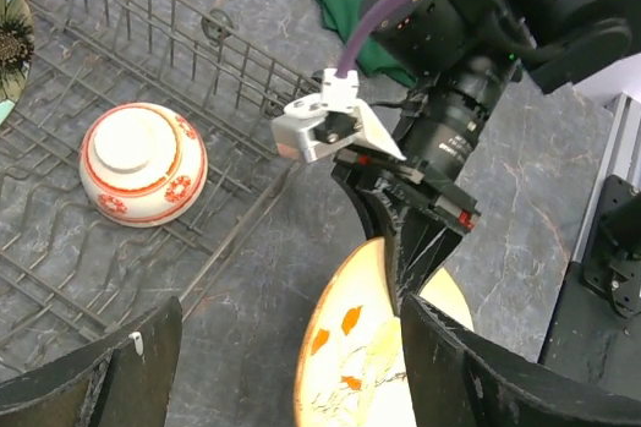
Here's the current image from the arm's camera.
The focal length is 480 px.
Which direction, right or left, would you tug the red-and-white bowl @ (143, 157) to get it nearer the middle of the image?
right
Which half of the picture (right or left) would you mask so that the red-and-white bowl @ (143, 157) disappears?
left
